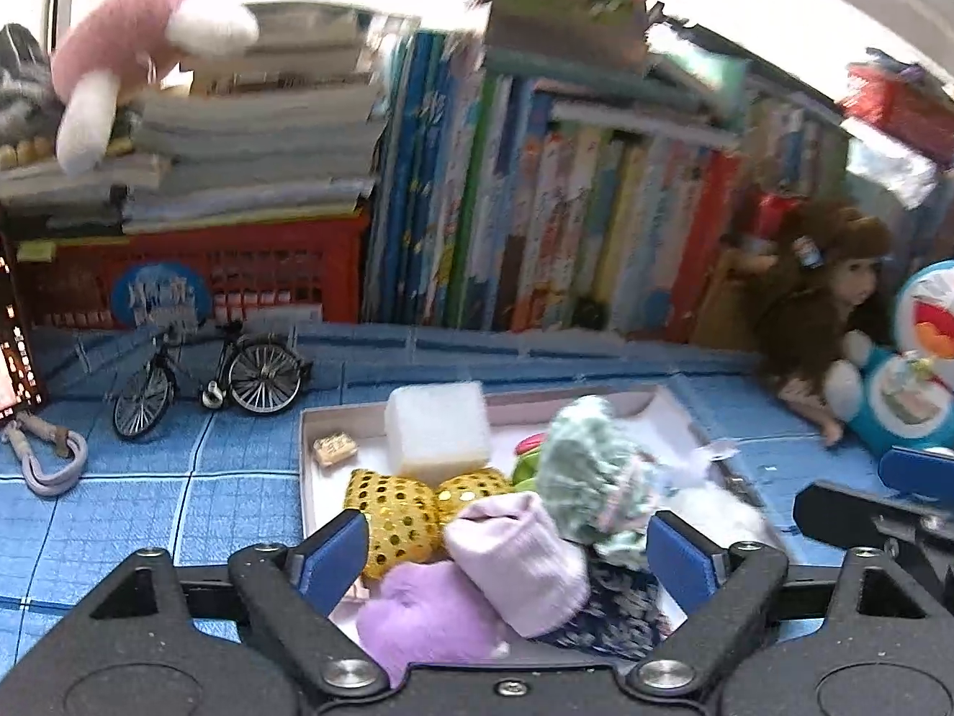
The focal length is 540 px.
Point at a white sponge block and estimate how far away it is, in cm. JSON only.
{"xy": [436, 426], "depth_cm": 33.3}
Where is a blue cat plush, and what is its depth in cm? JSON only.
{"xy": [893, 403], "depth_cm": 44.2}
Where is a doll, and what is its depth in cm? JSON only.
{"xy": [816, 292], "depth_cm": 49.1}
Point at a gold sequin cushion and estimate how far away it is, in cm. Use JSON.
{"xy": [400, 511], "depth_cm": 30.0}
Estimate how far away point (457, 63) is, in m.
0.366
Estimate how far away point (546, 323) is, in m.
0.578
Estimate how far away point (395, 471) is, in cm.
32.8
